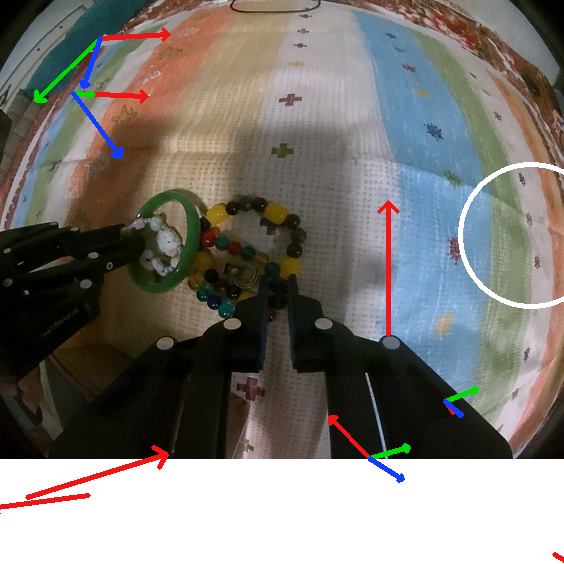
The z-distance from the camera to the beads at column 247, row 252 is 5.2 inches.
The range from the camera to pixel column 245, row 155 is 5.9 inches.
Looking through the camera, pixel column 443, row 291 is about 4.7 inches away.
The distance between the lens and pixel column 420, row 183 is 5.4 inches.
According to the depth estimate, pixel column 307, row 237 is 5.3 inches from the camera.
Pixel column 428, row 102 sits 6.4 inches from the camera.
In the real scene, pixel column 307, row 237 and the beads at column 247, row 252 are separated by 1.5 inches, point to point.
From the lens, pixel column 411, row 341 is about 4.5 inches away.
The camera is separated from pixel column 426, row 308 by 4.7 inches.
